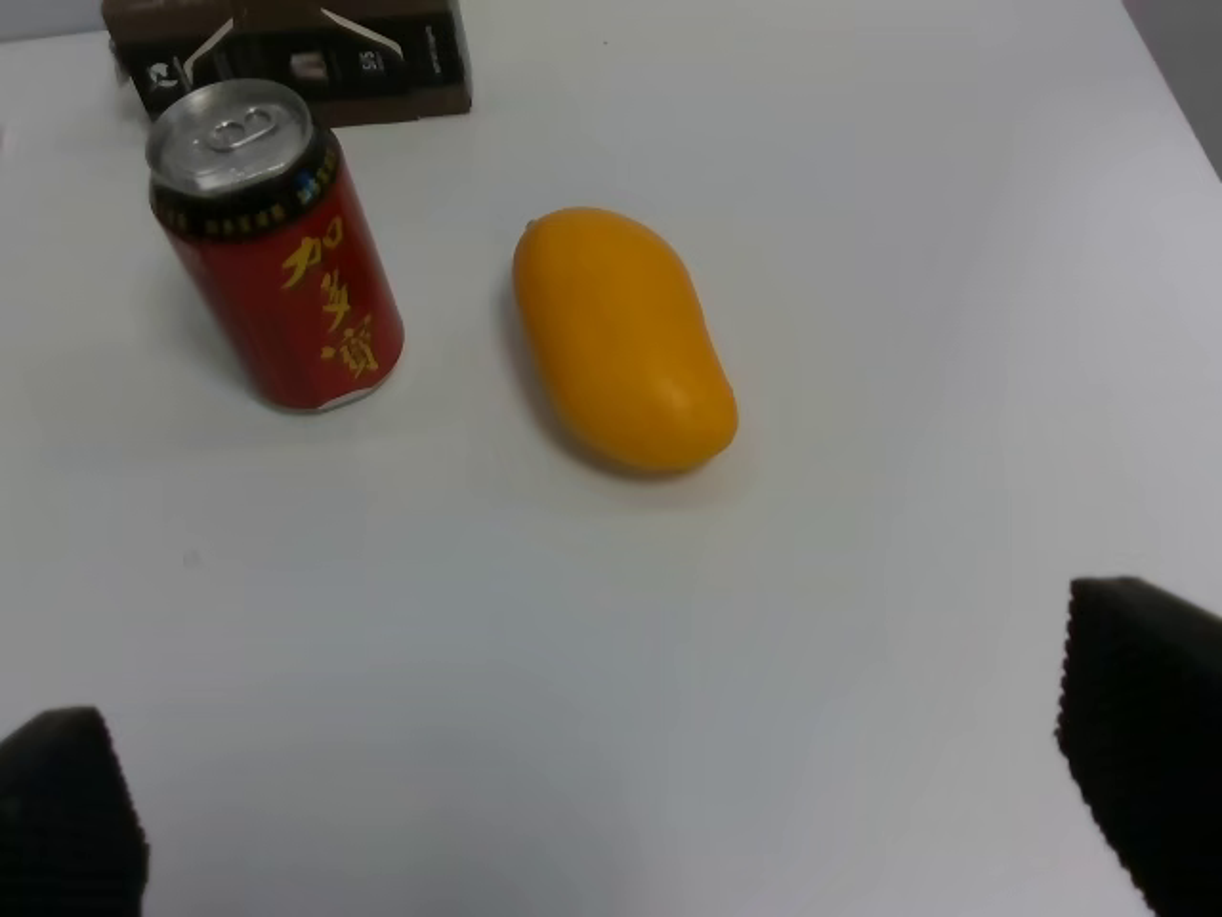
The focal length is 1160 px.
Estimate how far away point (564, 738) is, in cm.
36.1
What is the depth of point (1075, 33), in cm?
58.8
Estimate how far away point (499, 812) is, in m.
0.347
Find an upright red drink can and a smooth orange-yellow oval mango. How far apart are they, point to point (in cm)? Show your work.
Upright red drink can: pixel (277, 249), depth ≈ 38.2 cm
Smooth orange-yellow oval mango: pixel (619, 339), depth ≈ 40.0 cm
Gap in the image plane ≈ 11.5 cm
Depth gap = 40.0 - 38.2 = 1.8 cm
Total distance = √(gap in the image plane² + depth gap²) = √(11.5² + 1.8²) = 11.6 cm
